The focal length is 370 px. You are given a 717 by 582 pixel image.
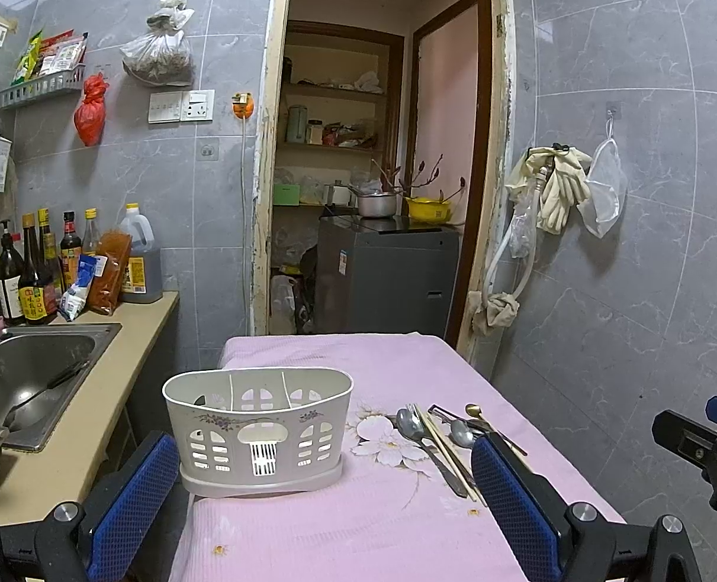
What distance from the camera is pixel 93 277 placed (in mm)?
703

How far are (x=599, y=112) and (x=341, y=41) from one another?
5.680 ft

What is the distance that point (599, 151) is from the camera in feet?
2.353

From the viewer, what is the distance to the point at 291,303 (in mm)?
1931

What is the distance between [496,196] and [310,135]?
138.1 centimetres

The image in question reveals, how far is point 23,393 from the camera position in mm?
544

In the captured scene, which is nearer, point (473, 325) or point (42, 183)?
point (42, 183)

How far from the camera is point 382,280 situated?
1.469 m

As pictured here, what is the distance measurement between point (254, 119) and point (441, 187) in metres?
1.114

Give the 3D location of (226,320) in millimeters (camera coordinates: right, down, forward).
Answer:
(-368, 78, 972)

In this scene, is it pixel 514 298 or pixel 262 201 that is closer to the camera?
pixel 262 201

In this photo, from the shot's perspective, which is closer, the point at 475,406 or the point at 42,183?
the point at 475,406

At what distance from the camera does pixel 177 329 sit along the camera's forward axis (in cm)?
93.0

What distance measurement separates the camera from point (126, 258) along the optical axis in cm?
74.0

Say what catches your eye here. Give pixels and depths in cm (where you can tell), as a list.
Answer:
- tiled wall (657,275)
- steel sink (29,376): 56.6 cm
- white plastic utensil holder (260,432): 30.6 cm
- pink tablecloth (331,571): 25.5 cm
- doorway (373,157): 224.2 cm

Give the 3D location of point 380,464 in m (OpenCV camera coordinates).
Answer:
(0.030, 0.210, 0.408)

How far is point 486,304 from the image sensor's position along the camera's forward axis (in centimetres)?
106.3

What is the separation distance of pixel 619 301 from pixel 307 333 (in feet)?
5.290
